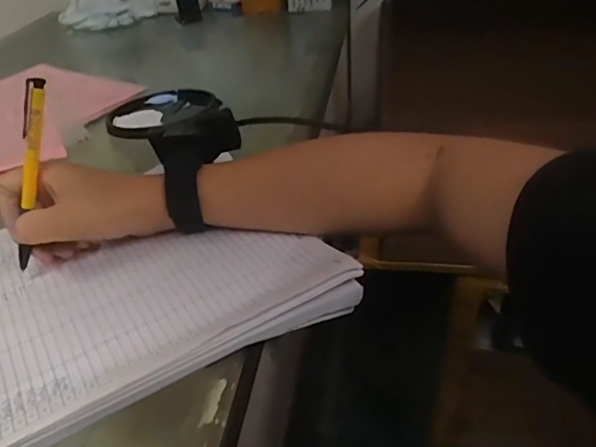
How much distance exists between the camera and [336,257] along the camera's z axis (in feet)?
1.244

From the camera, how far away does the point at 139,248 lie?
40.9 centimetres

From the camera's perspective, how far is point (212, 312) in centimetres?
34.8

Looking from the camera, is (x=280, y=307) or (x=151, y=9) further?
(x=151, y=9)

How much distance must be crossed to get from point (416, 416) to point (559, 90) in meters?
0.609

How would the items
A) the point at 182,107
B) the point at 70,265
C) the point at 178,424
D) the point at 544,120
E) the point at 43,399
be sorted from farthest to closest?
the point at 544,120
the point at 182,107
the point at 178,424
the point at 70,265
the point at 43,399

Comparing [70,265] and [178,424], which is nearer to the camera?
[70,265]

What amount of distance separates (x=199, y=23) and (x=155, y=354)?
73.7 centimetres

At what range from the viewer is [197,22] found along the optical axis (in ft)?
3.003

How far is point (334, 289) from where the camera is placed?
1.176ft

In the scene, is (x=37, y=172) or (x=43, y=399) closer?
(x=43, y=399)

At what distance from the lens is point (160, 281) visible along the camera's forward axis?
14.77 inches

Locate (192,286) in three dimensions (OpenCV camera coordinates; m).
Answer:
(-0.073, 0.043, 0.367)

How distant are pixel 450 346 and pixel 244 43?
0.653 m

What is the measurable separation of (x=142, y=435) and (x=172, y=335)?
0.215 metres

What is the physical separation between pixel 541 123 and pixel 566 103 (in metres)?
0.084

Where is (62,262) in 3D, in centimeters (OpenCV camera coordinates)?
(-17.6, 2.9, 40.0)

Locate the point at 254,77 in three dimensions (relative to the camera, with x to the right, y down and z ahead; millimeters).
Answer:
(-84, -281, 1027)

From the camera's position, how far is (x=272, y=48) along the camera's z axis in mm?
982

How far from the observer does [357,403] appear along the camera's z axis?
38.86 inches

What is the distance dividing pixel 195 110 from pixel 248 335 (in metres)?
0.368

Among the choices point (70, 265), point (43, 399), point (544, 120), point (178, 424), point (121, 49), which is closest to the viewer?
point (43, 399)

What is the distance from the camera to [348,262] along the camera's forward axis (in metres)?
0.368
